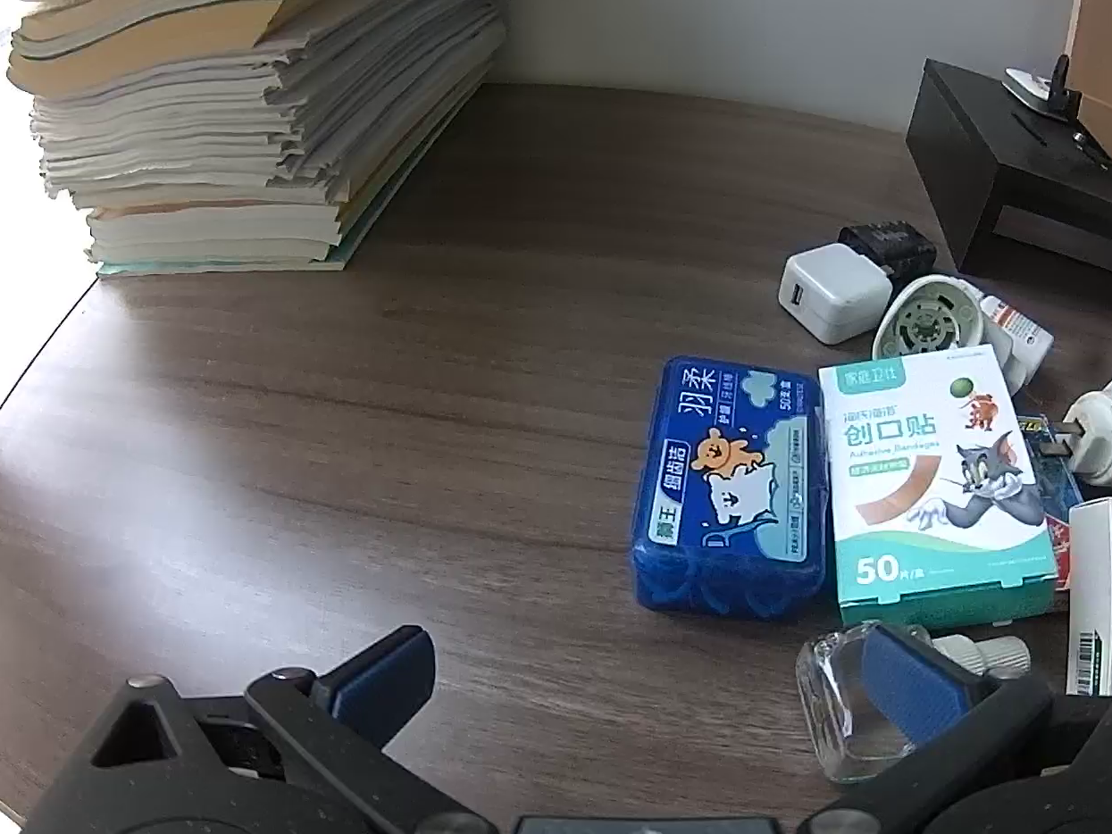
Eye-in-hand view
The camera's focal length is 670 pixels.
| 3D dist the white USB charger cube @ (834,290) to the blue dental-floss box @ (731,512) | 136 mm |
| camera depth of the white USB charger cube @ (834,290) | 281 mm |
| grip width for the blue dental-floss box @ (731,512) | 60 mm |
